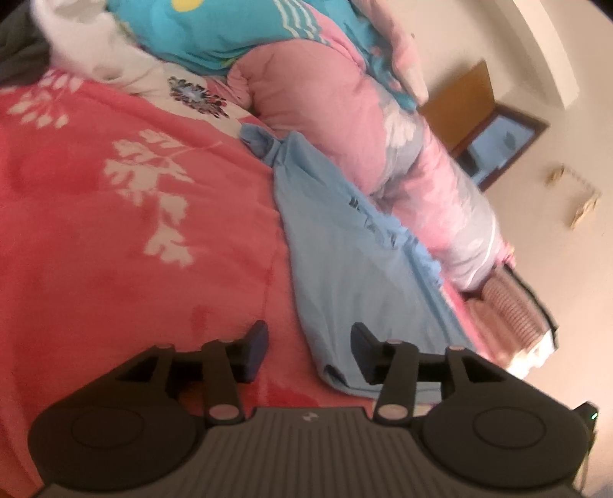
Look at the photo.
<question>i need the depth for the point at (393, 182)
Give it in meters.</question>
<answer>~0.673 m</answer>
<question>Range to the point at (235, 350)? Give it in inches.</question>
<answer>~4.2 in</answer>
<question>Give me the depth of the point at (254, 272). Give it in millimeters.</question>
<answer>~188 mm</answer>
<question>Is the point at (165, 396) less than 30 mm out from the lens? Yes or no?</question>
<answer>no</answer>
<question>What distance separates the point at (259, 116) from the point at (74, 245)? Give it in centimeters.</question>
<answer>~47.6 cm</answer>
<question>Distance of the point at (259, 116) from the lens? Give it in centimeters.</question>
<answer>~48.6 cm</answer>
